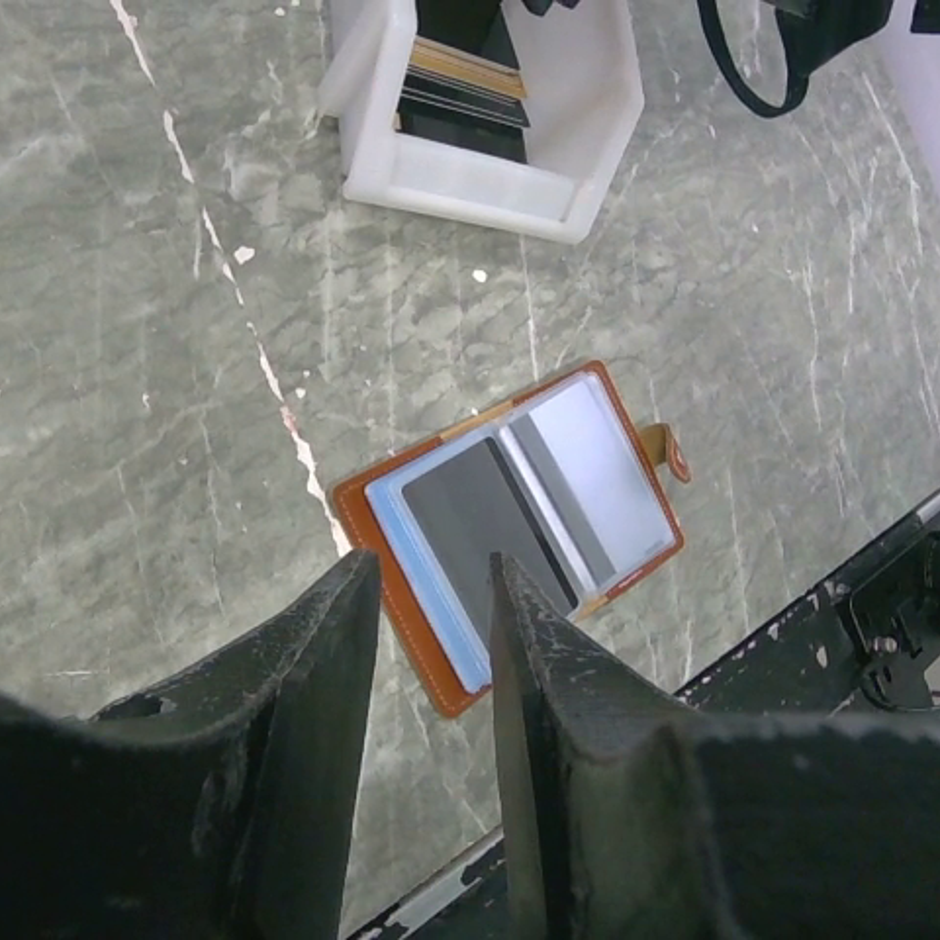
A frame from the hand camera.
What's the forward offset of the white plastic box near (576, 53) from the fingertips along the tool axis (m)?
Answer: 0.296 metres
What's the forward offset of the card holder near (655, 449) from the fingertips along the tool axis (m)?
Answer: 0.180 metres
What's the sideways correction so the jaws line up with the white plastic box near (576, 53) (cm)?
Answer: Right by 4.7 centimetres
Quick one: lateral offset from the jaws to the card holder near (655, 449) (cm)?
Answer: Right by 9.3 centimetres
